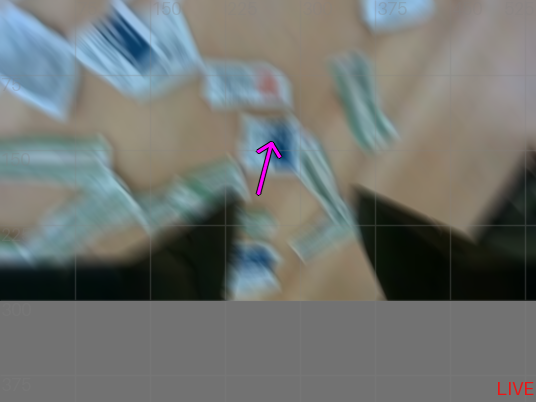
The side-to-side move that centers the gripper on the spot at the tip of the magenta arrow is 9 mm left.
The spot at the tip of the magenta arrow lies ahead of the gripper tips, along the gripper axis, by 110 mm.
